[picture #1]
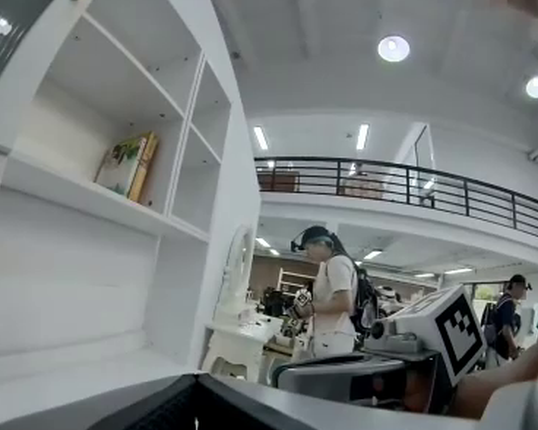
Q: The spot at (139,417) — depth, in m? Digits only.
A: 0.042
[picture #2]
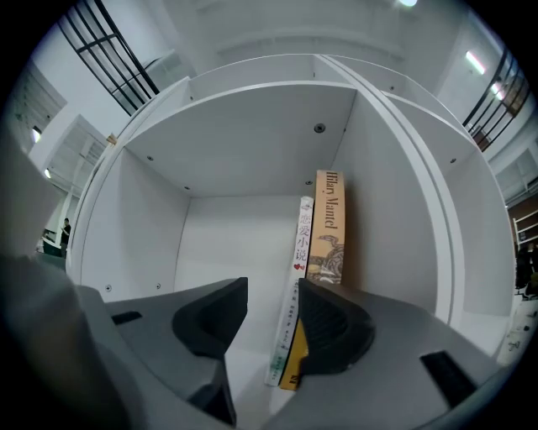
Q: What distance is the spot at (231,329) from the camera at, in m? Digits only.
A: 0.069
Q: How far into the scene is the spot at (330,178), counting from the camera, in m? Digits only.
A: 0.131
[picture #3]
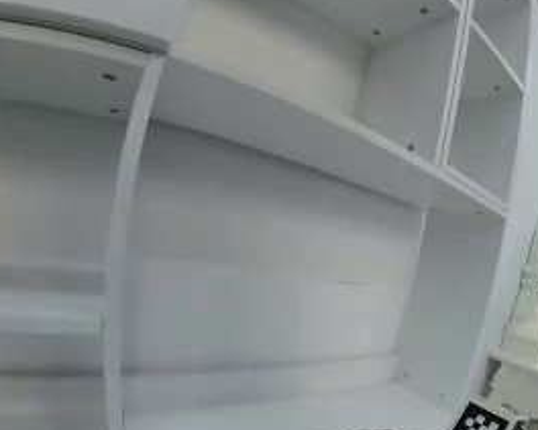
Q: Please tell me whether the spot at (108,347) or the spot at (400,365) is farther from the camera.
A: spot at (400,365)
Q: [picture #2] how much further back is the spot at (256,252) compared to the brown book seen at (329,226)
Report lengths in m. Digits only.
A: 0.176
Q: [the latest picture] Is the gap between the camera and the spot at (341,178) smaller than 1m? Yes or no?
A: Yes.
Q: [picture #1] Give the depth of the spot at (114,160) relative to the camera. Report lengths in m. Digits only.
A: 0.568
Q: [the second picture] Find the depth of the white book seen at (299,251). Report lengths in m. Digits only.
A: 0.119
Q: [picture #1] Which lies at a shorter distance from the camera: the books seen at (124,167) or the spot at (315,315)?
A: books seen at (124,167)
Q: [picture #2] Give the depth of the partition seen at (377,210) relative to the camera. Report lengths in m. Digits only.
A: 0.087
